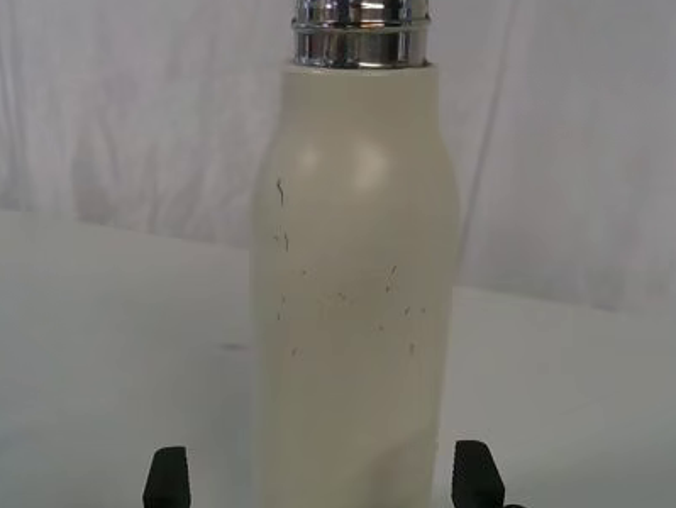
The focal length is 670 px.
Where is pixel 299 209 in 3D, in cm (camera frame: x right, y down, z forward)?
(-1.1, -1.2, 18.5)

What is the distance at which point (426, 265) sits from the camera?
0.634ft

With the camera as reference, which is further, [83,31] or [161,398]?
[83,31]

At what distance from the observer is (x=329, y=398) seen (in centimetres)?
19.9

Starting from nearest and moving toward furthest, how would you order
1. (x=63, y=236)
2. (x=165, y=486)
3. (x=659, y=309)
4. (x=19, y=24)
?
1. (x=165, y=486)
2. (x=659, y=309)
3. (x=63, y=236)
4. (x=19, y=24)

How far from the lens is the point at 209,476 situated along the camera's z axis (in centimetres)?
32.2

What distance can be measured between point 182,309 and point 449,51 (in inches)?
11.61

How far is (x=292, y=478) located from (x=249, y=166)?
1.524 feet

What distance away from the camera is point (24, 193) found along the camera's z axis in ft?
2.485

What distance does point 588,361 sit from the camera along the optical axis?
44.4cm

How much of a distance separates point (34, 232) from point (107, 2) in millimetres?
239

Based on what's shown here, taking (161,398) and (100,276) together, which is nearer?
(161,398)

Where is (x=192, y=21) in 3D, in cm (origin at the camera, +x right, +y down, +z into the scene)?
(-13.7, -21.9, 61.6)

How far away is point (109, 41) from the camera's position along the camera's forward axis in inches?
25.76

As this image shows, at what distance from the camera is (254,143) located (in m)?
0.634

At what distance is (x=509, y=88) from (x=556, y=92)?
3.6 cm

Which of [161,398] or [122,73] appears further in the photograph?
[122,73]

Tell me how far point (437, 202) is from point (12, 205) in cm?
71.2

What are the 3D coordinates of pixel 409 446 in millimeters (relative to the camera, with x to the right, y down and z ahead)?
(22, 61, 213)

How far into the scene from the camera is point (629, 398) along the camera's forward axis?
40.4cm

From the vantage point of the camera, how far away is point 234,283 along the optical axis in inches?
21.35

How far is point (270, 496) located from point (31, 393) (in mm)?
222

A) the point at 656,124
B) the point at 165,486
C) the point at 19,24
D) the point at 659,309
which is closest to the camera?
the point at 165,486
